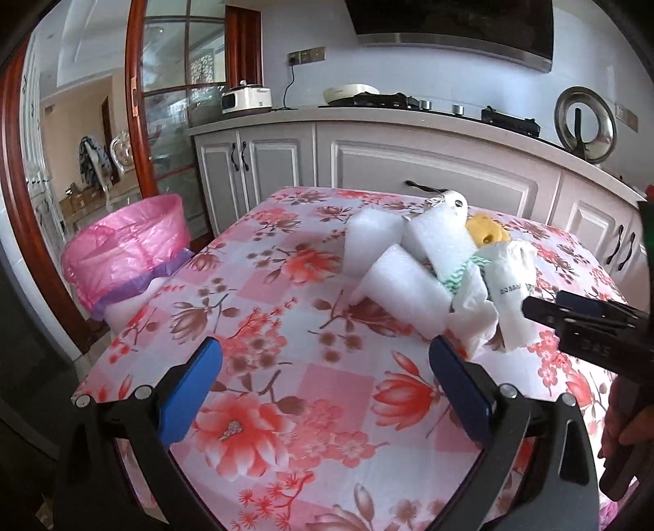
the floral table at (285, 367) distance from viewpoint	200 millimetres
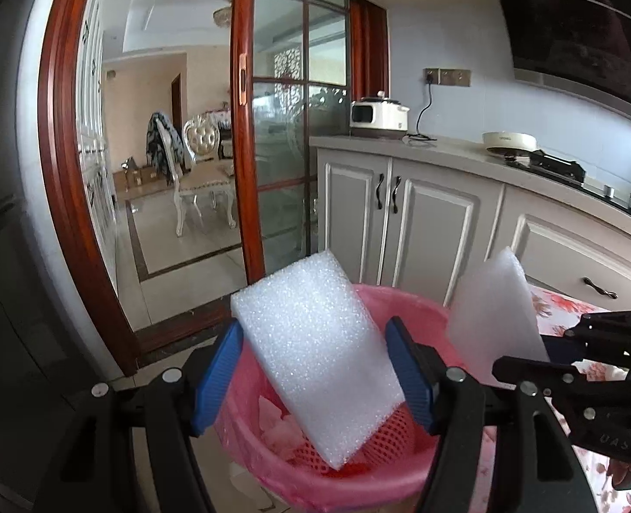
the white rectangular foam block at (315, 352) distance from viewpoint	105 millimetres
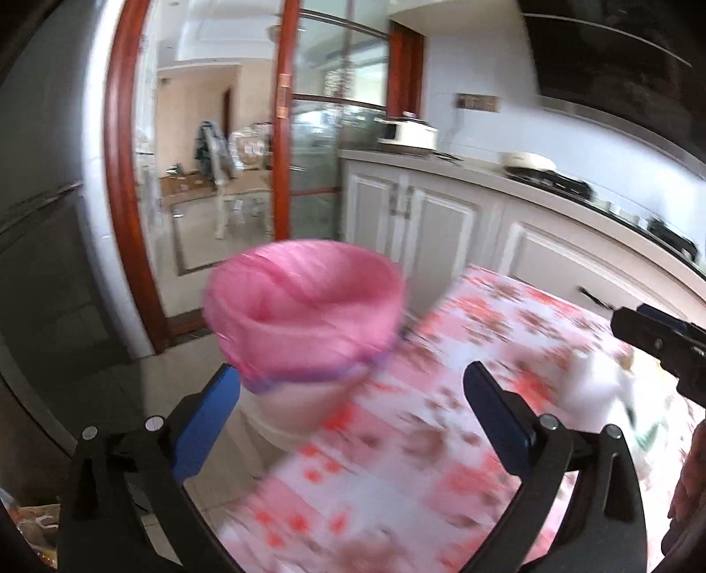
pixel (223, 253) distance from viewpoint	2011 millimetres
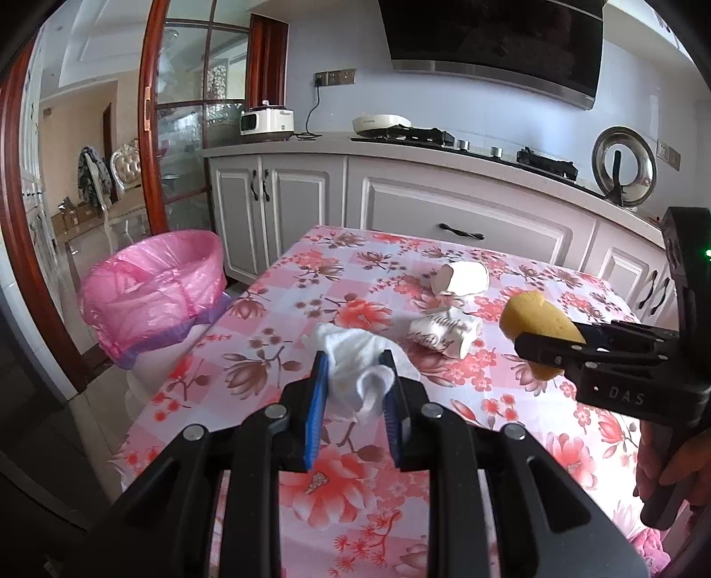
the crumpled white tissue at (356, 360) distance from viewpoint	119 millimetres
